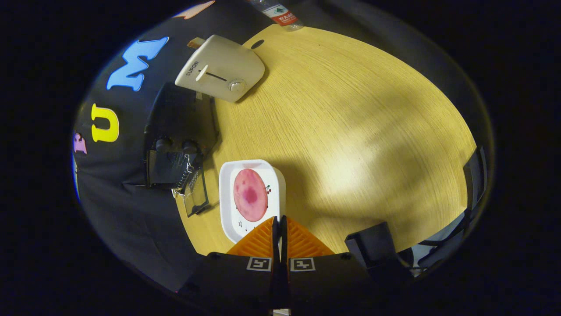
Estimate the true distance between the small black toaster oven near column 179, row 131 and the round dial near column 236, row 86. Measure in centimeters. 17.3
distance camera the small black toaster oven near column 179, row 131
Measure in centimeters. 24.9
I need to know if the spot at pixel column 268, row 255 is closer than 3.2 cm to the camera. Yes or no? no
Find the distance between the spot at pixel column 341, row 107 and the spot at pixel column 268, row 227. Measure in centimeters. 19.1
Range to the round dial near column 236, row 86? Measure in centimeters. 24.1
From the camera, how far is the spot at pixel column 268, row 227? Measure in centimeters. 11.9
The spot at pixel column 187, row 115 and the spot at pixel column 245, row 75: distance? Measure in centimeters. 19.0
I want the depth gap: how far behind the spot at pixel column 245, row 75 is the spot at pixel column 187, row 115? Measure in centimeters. 5.3
